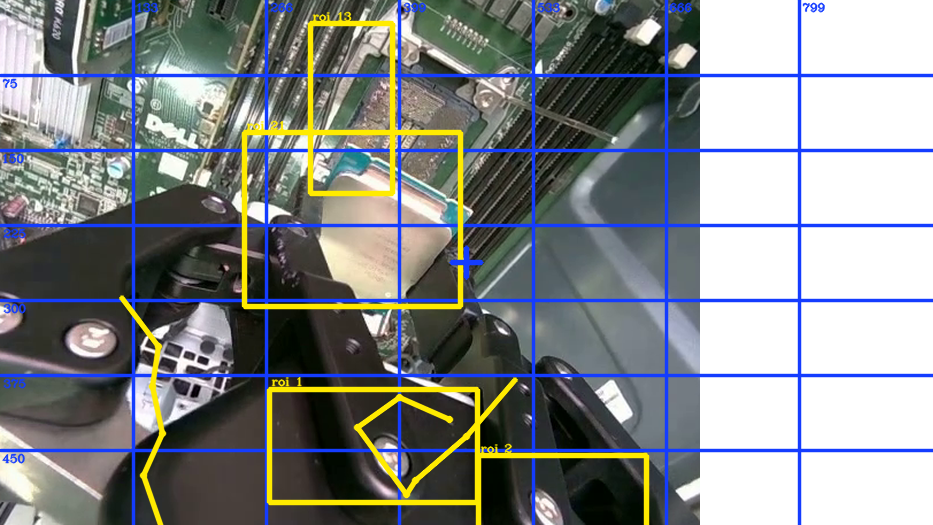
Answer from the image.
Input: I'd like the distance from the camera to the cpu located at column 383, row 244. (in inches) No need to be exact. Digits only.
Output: 6
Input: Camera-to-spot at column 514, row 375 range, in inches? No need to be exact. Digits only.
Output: 4
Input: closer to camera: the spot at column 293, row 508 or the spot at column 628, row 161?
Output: spot at column 293, row 508
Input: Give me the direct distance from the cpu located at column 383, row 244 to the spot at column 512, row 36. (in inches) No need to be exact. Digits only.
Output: 5
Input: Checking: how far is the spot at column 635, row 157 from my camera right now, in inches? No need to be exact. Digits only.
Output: 8
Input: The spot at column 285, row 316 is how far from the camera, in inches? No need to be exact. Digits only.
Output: 4
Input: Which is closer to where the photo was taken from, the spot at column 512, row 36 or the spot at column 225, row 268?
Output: spot at column 225, row 268
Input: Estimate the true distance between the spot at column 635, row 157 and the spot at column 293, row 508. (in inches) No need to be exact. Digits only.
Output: 9
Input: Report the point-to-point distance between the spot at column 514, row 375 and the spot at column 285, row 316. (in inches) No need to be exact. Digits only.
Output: 2
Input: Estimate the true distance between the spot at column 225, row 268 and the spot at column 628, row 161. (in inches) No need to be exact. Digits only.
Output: 8
